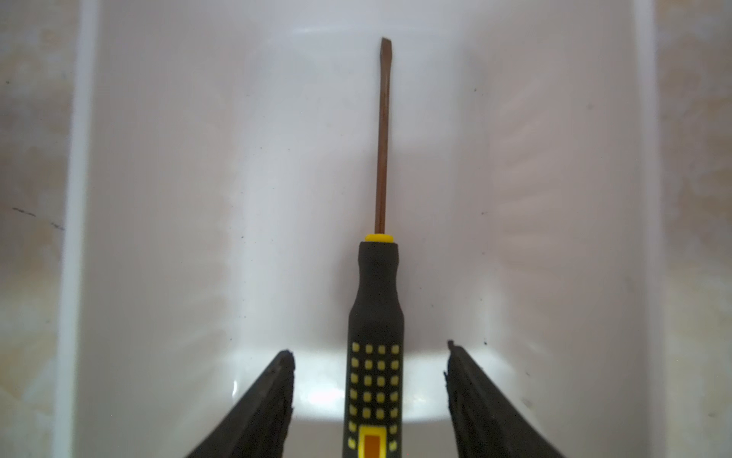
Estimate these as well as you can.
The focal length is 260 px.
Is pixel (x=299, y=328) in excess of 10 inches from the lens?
no

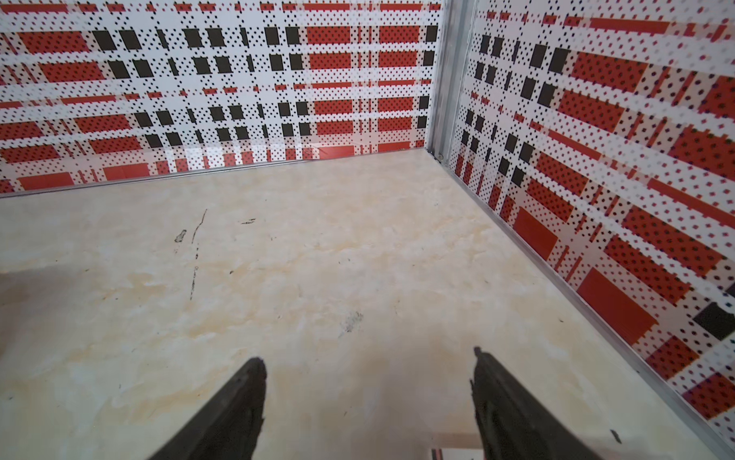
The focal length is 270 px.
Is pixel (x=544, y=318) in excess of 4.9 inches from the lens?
yes

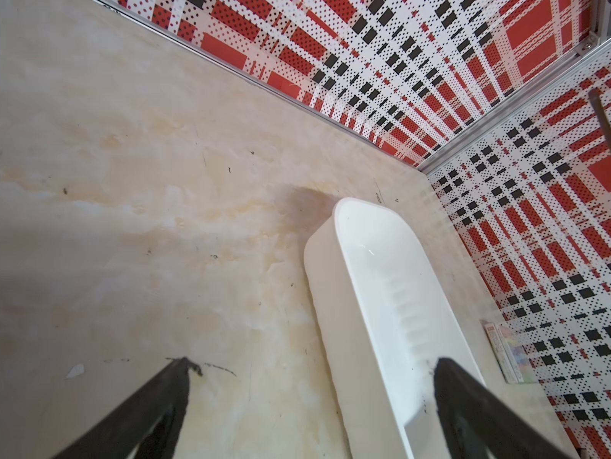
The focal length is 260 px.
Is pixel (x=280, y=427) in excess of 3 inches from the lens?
yes

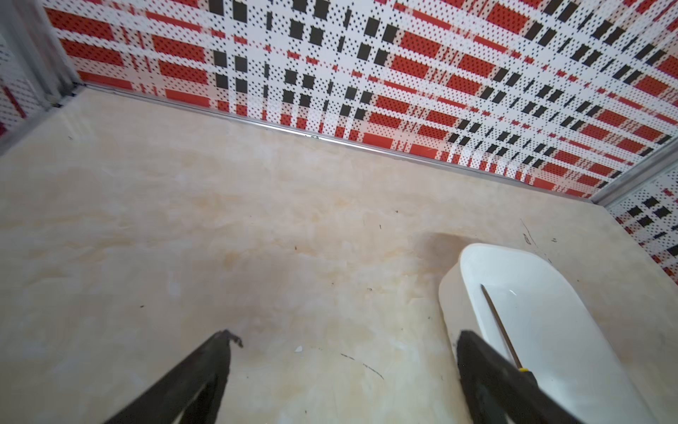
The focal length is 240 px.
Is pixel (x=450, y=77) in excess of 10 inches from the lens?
yes

